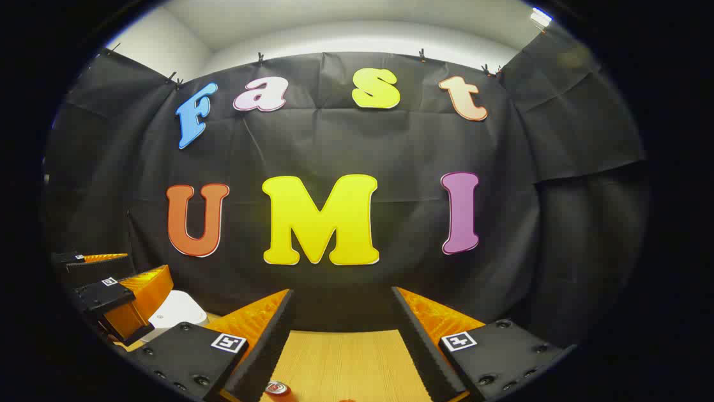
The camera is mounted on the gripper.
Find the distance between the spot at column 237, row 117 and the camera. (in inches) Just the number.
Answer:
25
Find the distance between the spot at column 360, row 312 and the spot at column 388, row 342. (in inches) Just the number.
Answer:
7
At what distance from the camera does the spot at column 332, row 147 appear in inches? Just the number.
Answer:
25
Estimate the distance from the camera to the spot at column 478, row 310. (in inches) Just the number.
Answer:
24
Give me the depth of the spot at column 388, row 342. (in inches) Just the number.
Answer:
22
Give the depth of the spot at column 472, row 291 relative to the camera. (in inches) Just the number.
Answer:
24
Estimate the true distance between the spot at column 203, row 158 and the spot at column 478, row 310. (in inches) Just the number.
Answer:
49
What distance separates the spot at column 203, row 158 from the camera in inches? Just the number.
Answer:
23
